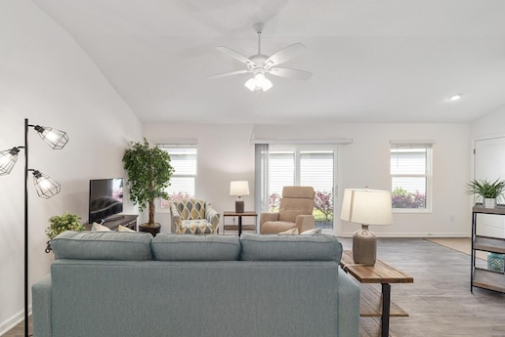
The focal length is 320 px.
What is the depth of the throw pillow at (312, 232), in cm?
226.5
